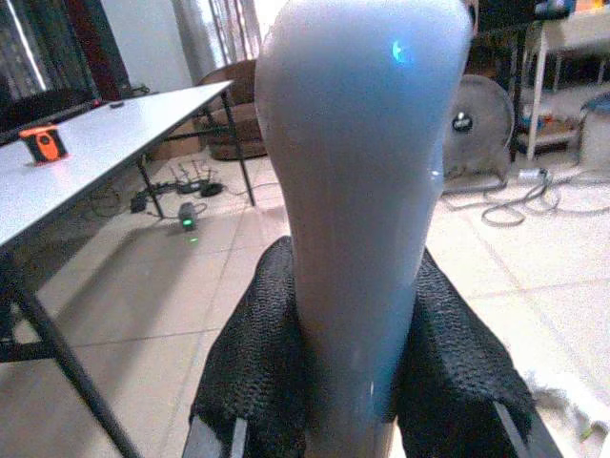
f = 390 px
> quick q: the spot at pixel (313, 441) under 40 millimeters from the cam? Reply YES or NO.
NO
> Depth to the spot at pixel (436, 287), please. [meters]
approx. 0.068 meters
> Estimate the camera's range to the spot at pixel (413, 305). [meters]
approx. 0.066 meters
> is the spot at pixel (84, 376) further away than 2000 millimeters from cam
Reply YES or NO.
NO
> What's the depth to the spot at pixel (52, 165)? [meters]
approx. 0.932 meters
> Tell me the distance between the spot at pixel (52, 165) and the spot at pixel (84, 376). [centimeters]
approx. 51.2 centimeters
